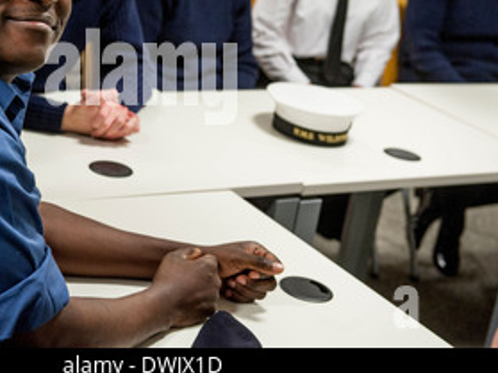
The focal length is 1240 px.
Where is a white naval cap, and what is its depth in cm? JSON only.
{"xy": [313, 113], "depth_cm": 292.5}
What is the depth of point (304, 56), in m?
3.931
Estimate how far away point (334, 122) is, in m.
2.927
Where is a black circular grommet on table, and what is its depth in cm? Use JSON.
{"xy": [306, 290], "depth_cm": 219.5}
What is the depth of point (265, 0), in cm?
395.3
